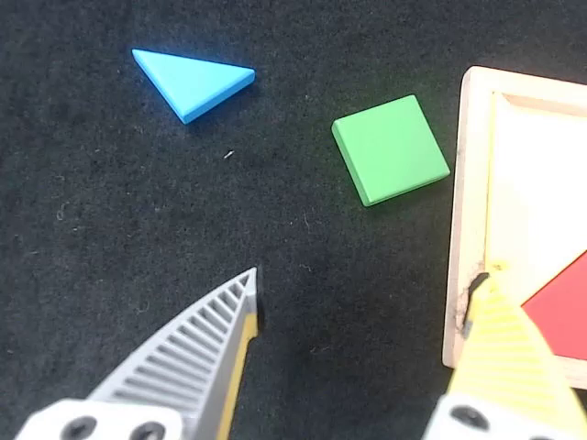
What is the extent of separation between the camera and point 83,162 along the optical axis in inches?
6.22

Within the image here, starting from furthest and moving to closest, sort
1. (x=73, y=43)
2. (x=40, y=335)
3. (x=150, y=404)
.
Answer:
(x=73, y=43) > (x=40, y=335) > (x=150, y=404)

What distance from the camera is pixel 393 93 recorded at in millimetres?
174

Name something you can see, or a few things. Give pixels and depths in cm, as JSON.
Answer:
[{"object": "light blue triangle", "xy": [193, 81], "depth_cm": 16.2}, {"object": "green square", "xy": [393, 148], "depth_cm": 16.1}, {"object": "tray", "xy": [469, 211], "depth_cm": 16.1}]

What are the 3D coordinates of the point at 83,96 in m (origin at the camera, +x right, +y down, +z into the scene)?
(-0.078, -0.046, 0.163)

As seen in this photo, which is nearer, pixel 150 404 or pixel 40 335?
pixel 150 404

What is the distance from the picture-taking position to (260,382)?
14.6 cm

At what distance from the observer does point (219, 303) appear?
113 millimetres

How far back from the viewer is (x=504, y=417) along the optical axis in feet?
0.219

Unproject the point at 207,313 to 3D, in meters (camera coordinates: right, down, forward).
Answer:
(-0.020, 0.026, 0.110)

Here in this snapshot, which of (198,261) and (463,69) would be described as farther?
(463,69)

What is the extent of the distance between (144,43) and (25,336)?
0.390ft

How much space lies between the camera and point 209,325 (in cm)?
10.4

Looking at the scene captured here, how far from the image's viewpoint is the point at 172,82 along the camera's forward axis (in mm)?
161

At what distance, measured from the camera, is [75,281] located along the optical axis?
0.149 meters

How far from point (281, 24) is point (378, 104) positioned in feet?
0.175

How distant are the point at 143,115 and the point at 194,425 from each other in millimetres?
123
